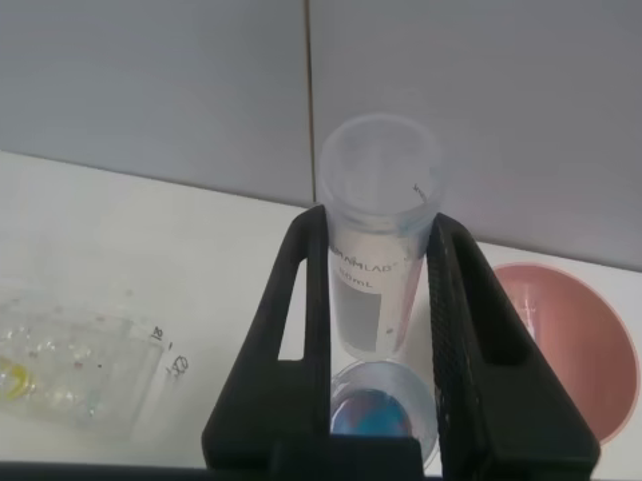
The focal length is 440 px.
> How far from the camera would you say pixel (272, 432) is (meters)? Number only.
0.068
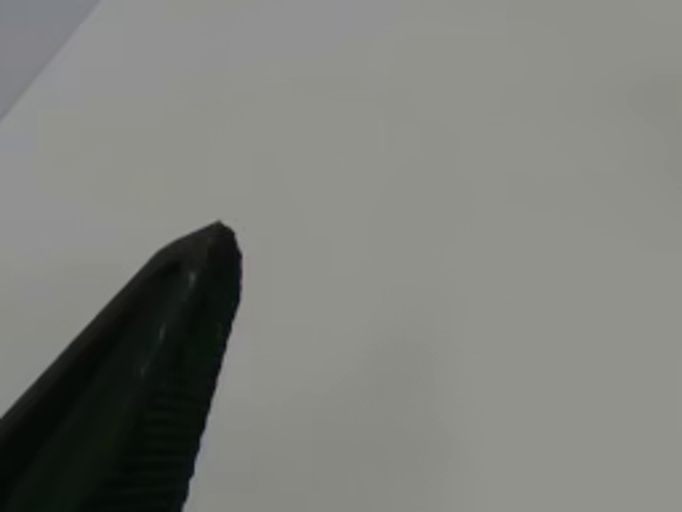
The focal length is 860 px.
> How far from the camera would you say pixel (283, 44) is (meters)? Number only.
0.499
